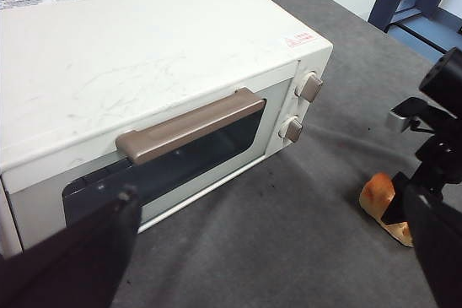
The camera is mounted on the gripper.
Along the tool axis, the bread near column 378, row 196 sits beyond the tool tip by 34.1 centimeters.
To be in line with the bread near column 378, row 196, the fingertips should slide 14.2 centimeters to the right.
